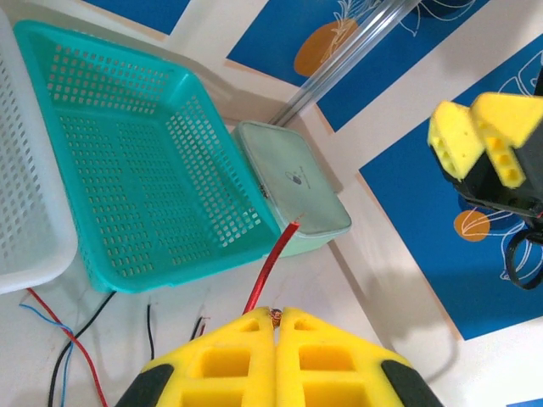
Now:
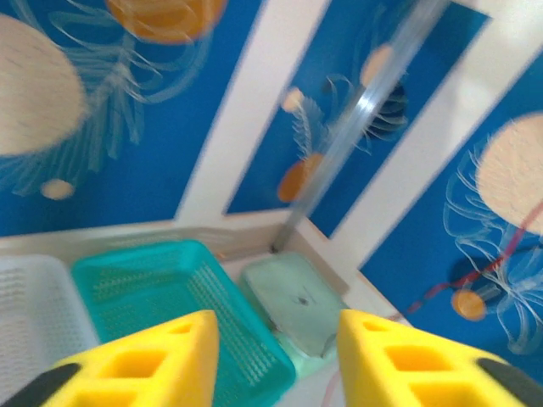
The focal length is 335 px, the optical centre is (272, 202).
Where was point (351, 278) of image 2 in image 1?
[348, 178]
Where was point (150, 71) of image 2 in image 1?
out of view
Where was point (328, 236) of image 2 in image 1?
[336, 129]
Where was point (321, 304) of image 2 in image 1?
[316, 190]
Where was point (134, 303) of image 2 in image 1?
[99, 122]
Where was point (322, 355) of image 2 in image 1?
[312, 235]
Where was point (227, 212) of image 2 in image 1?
[232, 57]
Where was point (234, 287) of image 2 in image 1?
[228, 136]
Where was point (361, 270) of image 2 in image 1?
[362, 171]
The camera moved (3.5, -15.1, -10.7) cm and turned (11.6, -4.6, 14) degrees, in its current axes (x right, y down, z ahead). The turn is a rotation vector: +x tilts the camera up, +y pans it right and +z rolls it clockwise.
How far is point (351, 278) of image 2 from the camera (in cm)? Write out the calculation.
Match in image 1: (348, 178)
Lens distortion: small
Without the rotation = (348, 178) rotated by (-11.6, 4.6, -14) degrees = (377, 224)
Shift in y = 224 - 278 = -54 px
Pixels from centre = 224 - 202 = 22 px
Depth = (focal length * move down - pixels from centre * move ahead) / shift = (335 * (-15.1) - 22 * (-10.7)) / (-54) = (-5058.5 - (-235.4)) / (-54) = -4823.1 / (-54) = 89.3 cm
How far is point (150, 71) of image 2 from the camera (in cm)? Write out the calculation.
Match in image 1: out of view, so can't triangulate
Depth by eye: about 46.1 cm
